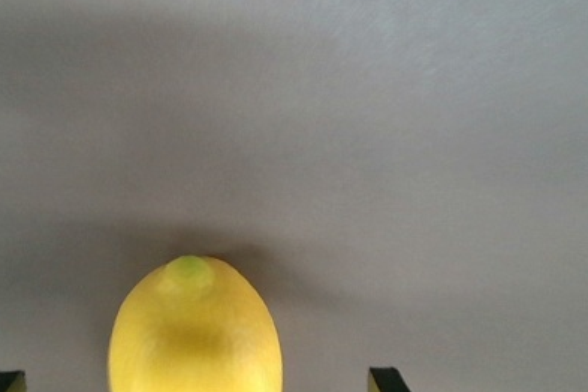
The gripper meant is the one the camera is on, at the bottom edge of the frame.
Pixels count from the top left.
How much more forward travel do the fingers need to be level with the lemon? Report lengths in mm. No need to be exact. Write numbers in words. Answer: Thirty-one millimetres
